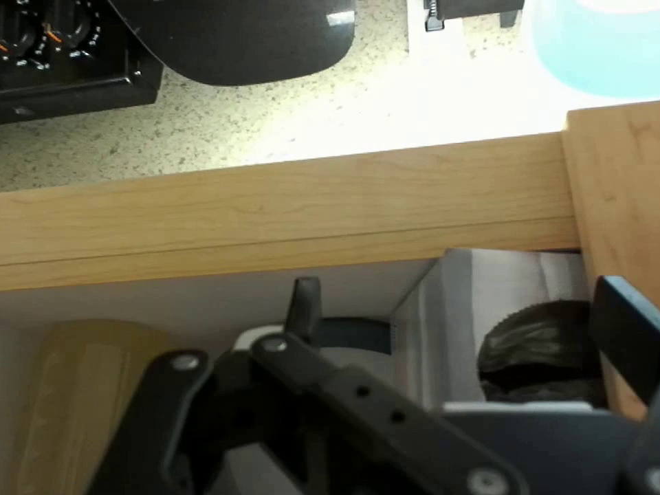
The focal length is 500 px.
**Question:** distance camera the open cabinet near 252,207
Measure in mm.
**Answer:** Around 284 mm.

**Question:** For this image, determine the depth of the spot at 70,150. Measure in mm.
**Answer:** Around 746 mm.

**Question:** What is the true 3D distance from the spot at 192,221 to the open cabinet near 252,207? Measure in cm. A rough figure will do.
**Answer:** Around 4 cm.

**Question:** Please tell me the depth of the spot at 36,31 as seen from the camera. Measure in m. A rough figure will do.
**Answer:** Around 0.64 m.

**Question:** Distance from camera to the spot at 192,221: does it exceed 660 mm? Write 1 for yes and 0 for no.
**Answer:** 0

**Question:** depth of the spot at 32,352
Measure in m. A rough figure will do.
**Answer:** Around 0.39 m.

